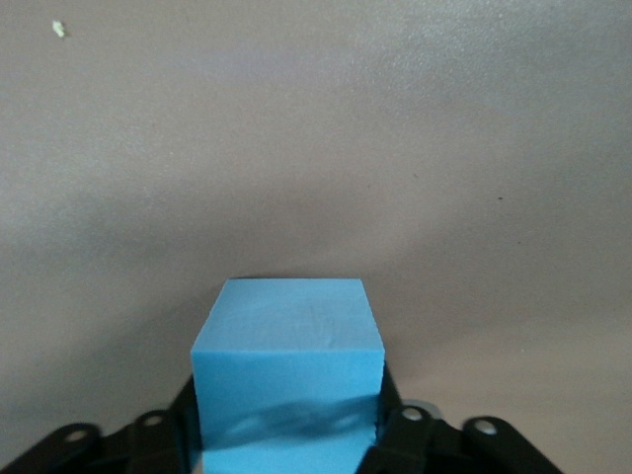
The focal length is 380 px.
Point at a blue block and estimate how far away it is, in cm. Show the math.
Pixel: (288, 351)
Endpoints: (194, 376), (381, 376)
Size in pixels = 381 - 194 = 187 px
Actual size ~ 6.0 cm
Depth = focal length * actual size / size in pixels = 380 * 6.0 / 187 = 12.2 cm
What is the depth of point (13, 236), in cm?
16.4
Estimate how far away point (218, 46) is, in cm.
14.6
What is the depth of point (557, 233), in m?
0.168
